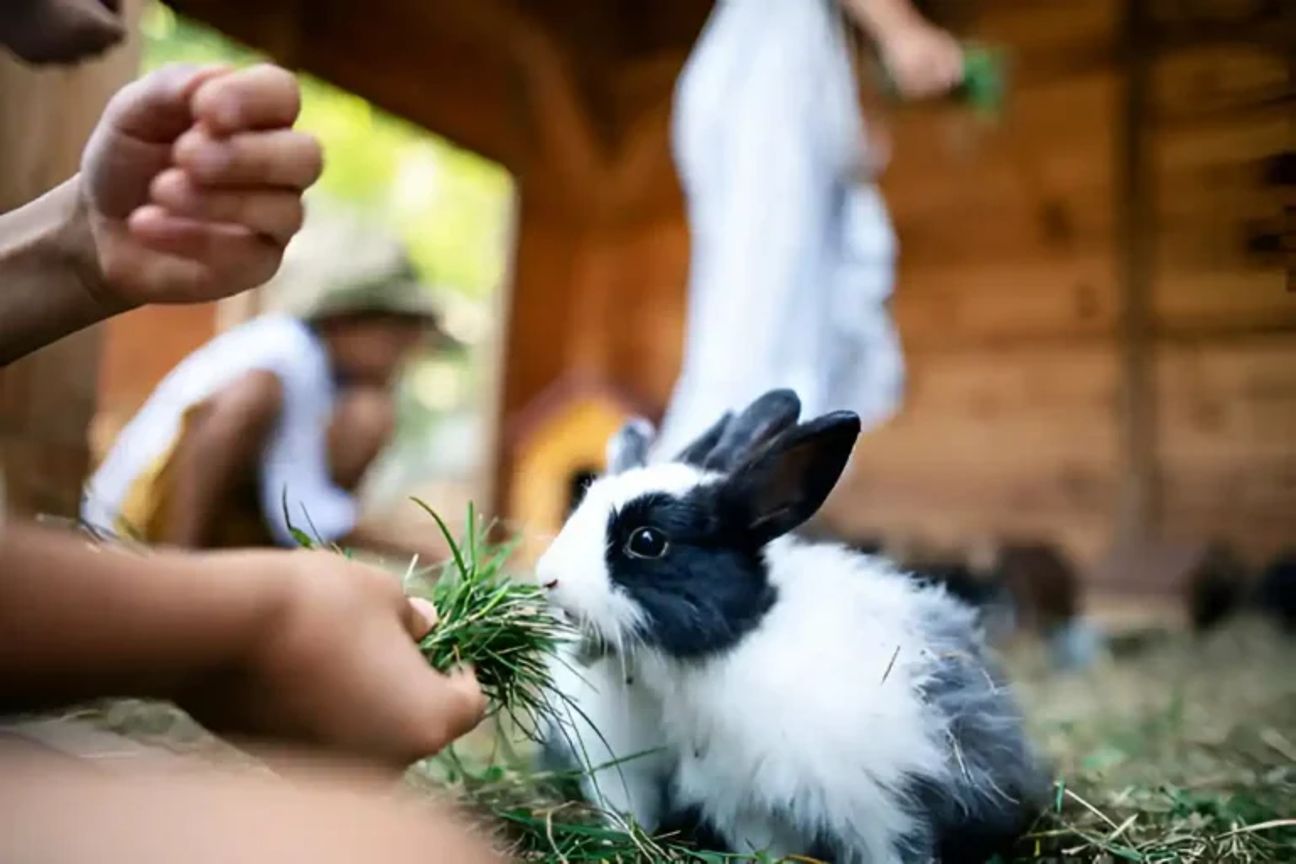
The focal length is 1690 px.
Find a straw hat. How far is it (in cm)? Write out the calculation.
Position in the image: (350, 274)
Edges: (284, 260), (434, 294)
Size in the image = √((434 − 284)² + (294 − 260)²) = 154 px
Real size ≈ 29.0 cm
Distance = focal length × real size ÷ size in the image = 1690 × 29.0 ÷ 154 = 318.2 cm
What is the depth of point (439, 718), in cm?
137.3
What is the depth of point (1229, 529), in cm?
399.2
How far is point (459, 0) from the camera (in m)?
4.47
